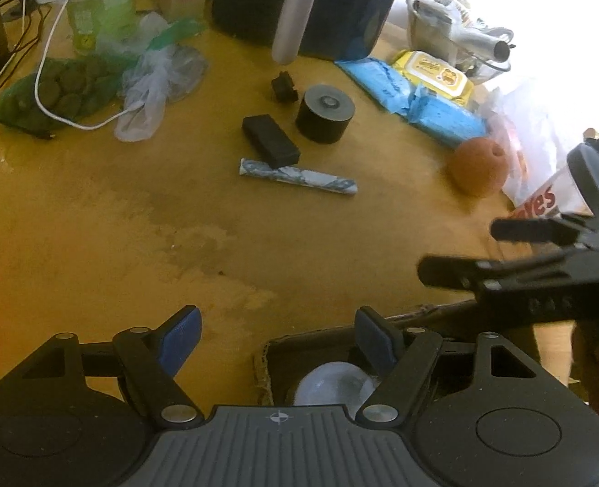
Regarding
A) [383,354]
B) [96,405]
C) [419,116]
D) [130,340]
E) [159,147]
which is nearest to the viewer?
[96,405]

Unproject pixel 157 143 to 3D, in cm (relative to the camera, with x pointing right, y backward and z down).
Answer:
(-14.0, -30.8, -10.0)

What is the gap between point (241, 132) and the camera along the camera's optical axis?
0.34 m

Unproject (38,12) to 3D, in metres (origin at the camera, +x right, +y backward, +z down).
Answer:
(-0.456, -0.359, -0.411)

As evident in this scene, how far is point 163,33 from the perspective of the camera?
338 millimetres

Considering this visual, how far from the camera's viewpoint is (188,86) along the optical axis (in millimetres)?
344

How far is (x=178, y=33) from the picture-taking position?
1.170 ft

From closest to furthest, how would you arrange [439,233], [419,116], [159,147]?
[159,147], [439,233], [419,116]

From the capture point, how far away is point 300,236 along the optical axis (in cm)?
30.6

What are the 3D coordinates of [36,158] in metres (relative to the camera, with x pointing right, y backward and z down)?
(-0.266, -0.262, -0.086)

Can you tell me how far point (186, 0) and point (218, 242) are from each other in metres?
0.36

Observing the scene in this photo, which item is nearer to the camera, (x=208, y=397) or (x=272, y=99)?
(x=208, y=397)

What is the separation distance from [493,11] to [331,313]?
2.277 ft

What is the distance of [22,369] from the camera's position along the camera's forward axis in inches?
2.39

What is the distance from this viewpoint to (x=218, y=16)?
397 mm

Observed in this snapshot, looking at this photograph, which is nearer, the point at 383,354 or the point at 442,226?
the point at 383,354

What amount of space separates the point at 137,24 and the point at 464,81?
488 mm

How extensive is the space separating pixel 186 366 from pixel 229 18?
0.44 m

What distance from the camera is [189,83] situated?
1.132 feet

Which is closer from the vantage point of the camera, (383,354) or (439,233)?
(383,354)

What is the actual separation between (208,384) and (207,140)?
0.23m

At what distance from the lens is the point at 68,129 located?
0.29 m
